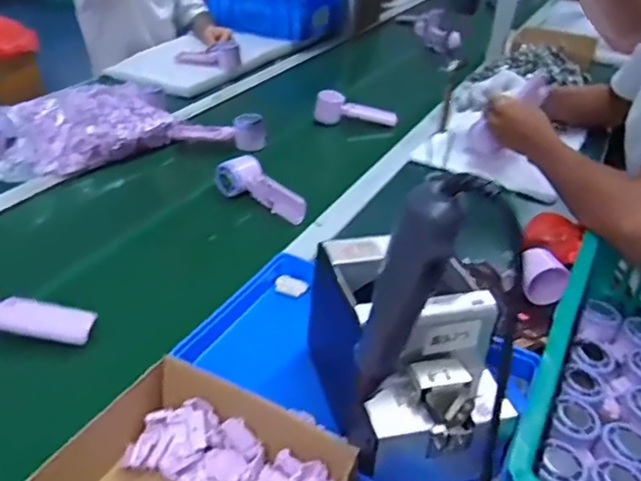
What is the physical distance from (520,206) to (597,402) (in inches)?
14.28

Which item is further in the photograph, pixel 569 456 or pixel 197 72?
pixel 197 72

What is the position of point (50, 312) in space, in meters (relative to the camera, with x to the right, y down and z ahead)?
(-0.296, 0.078, 0.614)

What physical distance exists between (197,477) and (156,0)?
1221 millimetres

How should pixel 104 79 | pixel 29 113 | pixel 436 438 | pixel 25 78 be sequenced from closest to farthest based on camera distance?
pixel 436 438, pixel 29 113, pixel 104 79, pixel 25 78

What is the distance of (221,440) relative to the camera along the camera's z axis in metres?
0.527

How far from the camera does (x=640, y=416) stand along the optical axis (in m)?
0.717

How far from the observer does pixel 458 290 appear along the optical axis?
1.798 ft

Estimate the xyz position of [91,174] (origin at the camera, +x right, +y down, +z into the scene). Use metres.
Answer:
(-0.393, -0.112, 0.949)

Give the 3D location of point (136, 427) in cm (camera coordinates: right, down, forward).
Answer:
(-16.8, 16.6, 52.2)

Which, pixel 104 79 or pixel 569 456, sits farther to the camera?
pixel 104 79

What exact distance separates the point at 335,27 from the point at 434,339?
1272 mm

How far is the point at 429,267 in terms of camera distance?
35.4 cm

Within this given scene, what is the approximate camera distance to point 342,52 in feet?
5.069

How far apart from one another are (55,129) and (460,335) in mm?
758

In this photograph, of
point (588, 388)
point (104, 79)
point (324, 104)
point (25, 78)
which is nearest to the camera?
point (588, 388)

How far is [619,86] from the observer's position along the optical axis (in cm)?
110.0

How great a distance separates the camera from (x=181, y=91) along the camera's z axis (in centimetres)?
126.9

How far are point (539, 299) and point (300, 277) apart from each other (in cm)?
28.6

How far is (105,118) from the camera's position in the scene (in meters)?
1.010

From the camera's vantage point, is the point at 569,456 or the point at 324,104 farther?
the point at 324,104

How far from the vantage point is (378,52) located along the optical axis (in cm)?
160.7

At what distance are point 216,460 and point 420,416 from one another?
18.0 cm
